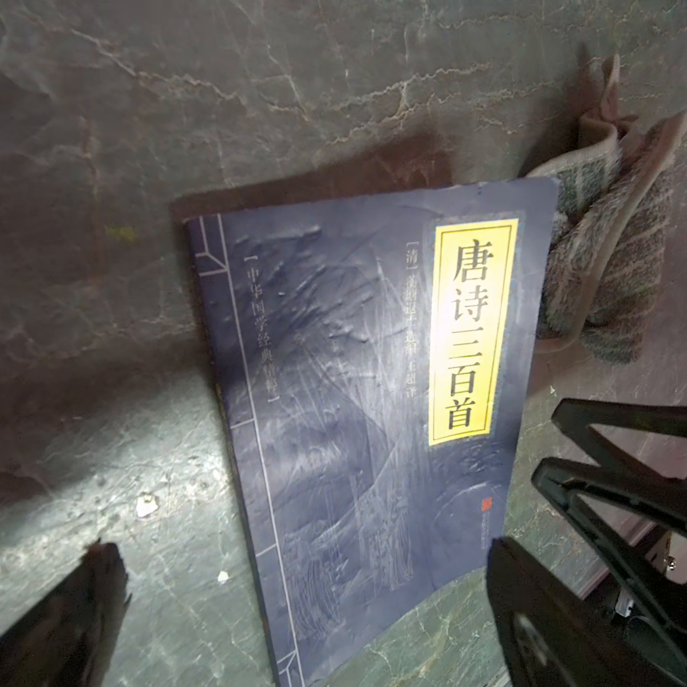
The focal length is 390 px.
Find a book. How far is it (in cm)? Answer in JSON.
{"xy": [370, 301], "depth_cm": 14.6}
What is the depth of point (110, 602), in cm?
8.8
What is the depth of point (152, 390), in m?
0.13
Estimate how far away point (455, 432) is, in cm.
17.5
